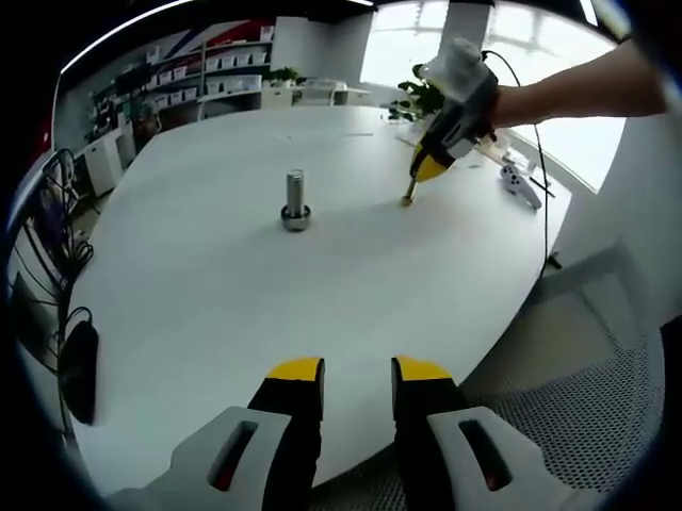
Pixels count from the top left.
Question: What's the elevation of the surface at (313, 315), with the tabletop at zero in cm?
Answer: 0.0

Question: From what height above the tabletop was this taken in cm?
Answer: 17.0

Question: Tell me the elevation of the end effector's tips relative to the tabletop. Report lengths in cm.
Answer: 4.7

